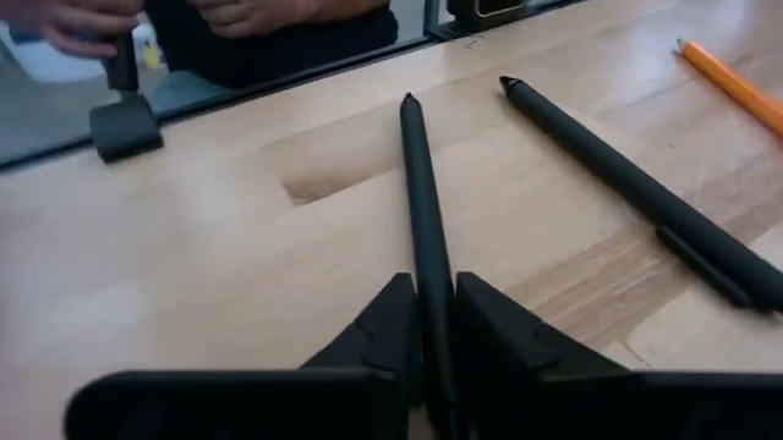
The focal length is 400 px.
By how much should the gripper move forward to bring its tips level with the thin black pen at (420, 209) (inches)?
1 in

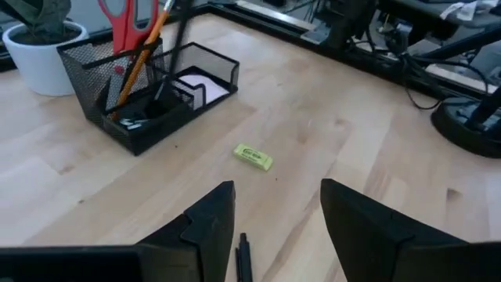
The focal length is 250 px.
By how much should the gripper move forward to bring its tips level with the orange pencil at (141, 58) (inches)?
9 in

